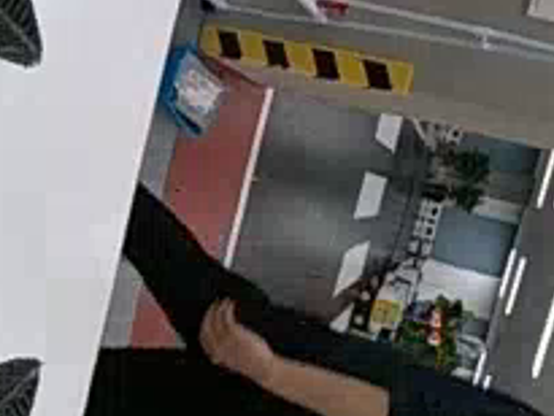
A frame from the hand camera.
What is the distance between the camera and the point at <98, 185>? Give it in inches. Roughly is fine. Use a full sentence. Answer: The estimated depth of the point at <98, 185> from the camera is 18 inches.
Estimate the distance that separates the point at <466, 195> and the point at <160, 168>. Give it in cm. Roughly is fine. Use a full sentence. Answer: The real-world distance between the point at <466, 195> and the point at <160, 168> is approximately 1016 centimeters.
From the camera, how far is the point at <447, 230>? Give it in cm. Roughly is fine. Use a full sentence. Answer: From the lens, the point at <447, 230> is about 1160 centimeters away.
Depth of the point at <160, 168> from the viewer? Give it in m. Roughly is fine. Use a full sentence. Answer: From where the picture was taken, the point at <160, 168> is about 2.21 meters away.
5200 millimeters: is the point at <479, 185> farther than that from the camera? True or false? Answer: True.
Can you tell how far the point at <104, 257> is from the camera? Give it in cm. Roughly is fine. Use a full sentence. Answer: The range from the camera to the point at <104, 257> is 47 centimeters.
